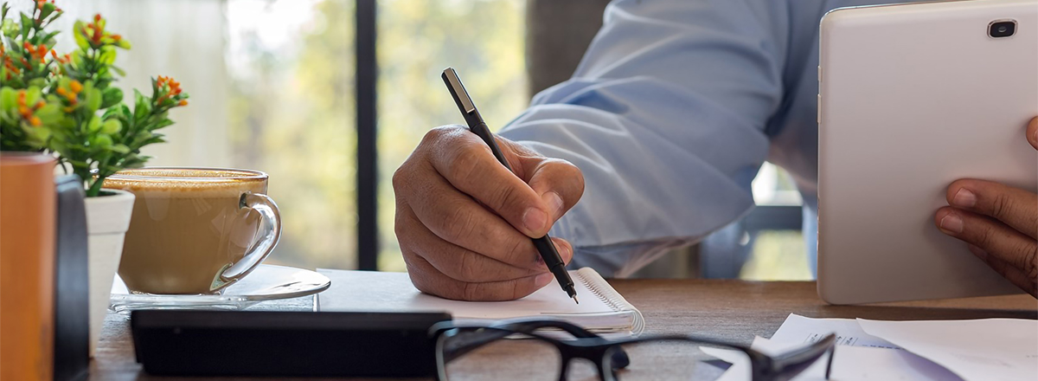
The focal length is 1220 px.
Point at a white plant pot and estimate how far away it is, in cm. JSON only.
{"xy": [105, 251], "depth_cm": 59.3}
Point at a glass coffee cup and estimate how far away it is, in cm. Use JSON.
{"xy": [194, 228], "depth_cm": 68.1}
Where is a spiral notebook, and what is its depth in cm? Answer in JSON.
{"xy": [539, 302], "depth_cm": 72.8}
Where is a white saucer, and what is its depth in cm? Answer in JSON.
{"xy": [232, 296], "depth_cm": 68.8}
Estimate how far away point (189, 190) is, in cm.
67.5
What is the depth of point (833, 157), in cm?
76.0
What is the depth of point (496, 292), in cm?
73.5
